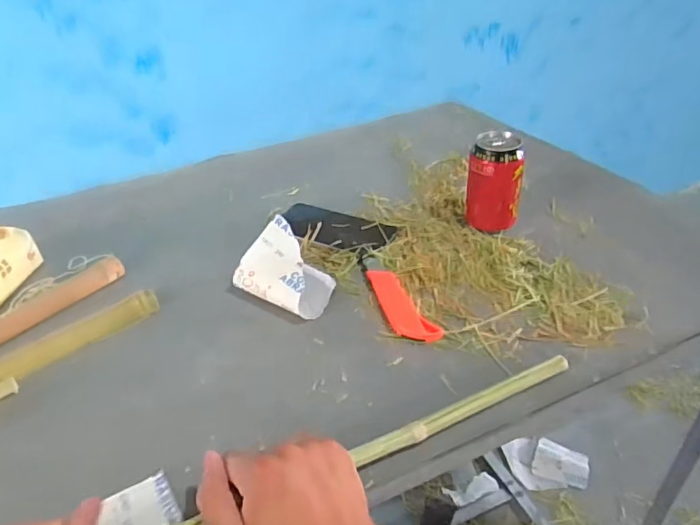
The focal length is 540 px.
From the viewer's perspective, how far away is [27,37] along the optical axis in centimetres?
108.5

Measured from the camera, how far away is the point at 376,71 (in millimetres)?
1472

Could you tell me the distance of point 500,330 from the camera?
55.0cm

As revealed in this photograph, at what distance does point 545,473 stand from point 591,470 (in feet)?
0.357

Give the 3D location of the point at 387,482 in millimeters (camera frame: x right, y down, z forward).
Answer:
(29, 173, 428)

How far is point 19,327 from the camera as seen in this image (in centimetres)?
58.7

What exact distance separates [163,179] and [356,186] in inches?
11.93

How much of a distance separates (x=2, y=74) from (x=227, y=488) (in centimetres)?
110.9

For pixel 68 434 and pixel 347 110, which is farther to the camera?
pixel 347 110

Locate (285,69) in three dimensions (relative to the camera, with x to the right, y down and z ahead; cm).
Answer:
(-16.3, -48.4, 135.6)

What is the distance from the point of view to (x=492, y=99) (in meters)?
1.688

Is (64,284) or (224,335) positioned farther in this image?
(64,284)

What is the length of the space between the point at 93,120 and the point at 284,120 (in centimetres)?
46.3

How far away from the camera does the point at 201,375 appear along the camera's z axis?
523 mm

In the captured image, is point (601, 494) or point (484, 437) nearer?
point (484, 437)

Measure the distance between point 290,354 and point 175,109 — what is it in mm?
967

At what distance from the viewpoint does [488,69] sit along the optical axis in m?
1.621

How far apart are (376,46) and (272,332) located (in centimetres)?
108.3

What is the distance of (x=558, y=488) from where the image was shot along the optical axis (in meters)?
1.331

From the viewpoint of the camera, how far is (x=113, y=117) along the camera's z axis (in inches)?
48.47

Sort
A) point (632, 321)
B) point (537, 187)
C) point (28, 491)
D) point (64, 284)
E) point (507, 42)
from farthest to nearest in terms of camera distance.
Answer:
point (507, 42) → point (537, 187) → point (64, 284) → point (632, 321) → point (28, 491)

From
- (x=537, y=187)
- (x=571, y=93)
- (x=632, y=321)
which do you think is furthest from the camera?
(x=571, y=93)

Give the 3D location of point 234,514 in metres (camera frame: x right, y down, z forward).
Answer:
(-0.077, 0.168, 0.361)
